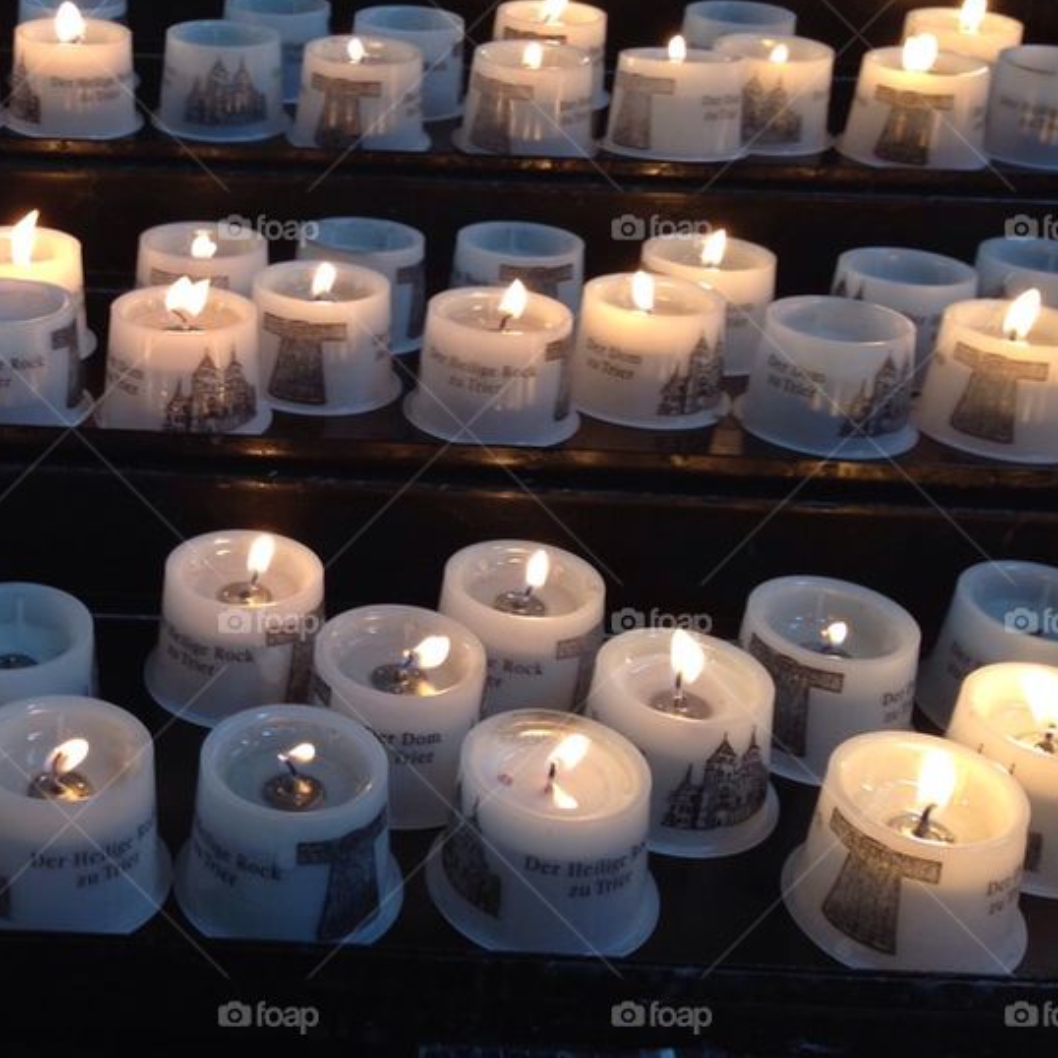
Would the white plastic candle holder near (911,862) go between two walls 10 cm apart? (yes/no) Yes.
